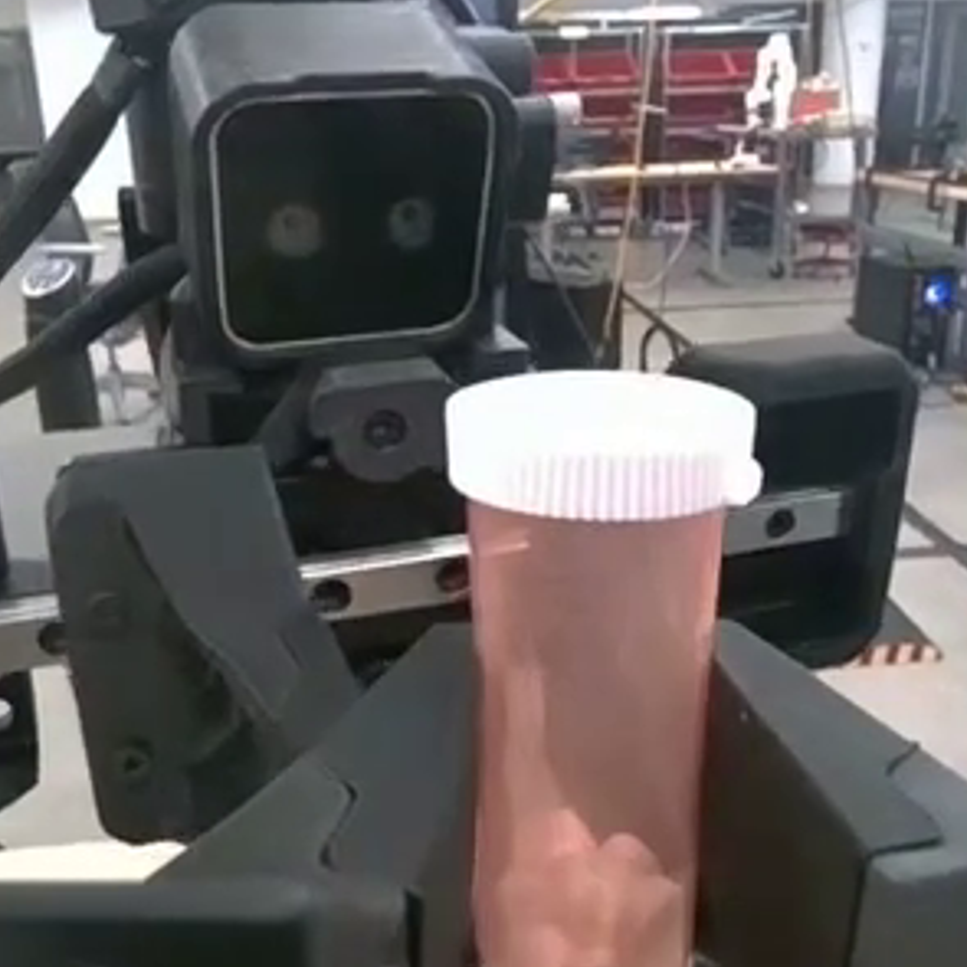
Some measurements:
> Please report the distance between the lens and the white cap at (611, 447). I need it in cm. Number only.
8.7
